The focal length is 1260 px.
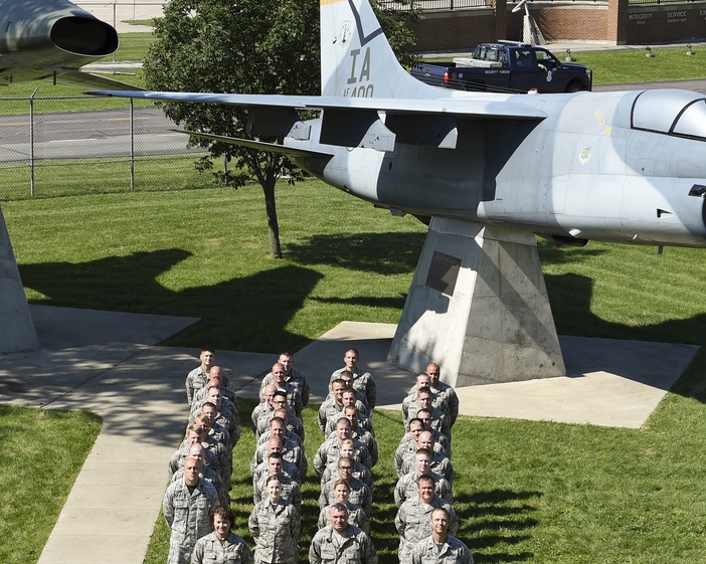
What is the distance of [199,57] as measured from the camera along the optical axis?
885 inches

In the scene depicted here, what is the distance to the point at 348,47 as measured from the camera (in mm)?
20450

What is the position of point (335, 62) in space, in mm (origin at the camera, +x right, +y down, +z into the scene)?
(-292, -3596, 20796)

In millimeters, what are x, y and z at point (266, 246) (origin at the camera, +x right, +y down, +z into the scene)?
(-1828, -739, 26432)

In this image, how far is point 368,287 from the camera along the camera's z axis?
23.6m

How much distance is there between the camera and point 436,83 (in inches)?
1377

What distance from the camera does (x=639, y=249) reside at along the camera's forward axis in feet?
88.0

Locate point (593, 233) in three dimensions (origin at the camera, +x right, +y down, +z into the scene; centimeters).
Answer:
(306, -61, 1615)

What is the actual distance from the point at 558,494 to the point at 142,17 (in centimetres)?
4576

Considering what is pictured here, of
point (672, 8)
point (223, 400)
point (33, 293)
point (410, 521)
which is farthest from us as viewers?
point (672, 8)

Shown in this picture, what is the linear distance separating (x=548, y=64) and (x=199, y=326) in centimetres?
2217

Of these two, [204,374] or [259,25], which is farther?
[259,25]

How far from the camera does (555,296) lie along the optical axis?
23.3m

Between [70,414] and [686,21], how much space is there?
48.2 metres

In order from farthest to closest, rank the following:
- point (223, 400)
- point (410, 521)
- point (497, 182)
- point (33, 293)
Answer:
point (33, 293)
point (497, 182)
point (223, 400)
point (410, 521)

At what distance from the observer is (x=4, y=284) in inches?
746

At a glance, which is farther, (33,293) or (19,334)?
(33,293)

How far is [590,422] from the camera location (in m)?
16.8

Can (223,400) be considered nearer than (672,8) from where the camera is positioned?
Yes

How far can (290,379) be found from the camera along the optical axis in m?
14.6

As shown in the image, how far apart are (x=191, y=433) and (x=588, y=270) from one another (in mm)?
14369

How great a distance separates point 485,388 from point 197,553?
8.25 m

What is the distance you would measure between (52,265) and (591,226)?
40.8ft
